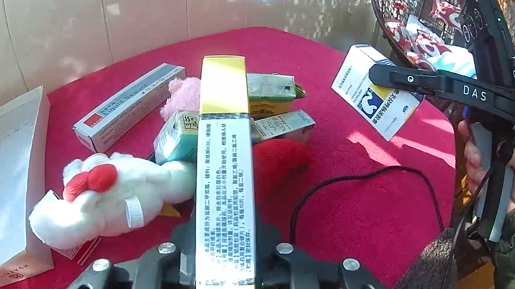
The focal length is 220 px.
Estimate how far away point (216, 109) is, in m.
0.092
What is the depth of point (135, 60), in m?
0.402
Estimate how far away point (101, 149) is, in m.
0.215
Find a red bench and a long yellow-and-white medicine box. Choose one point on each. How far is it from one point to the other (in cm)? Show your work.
Red bench: pixel (353, 198), depth: about 18.3 cm
Long yellow-and-white medicine box: pixel (224, 177), depth: about 8.0 cm
Gap in the image plane: about 12.9 cm
Depth gap = 18.3 - 8.0 = 10.3 cm
Distance = sqrt(gap in the image plane^2 + depth gap^2) = sqrt(12.9^2 + 10.3^2) = 16.5 cm
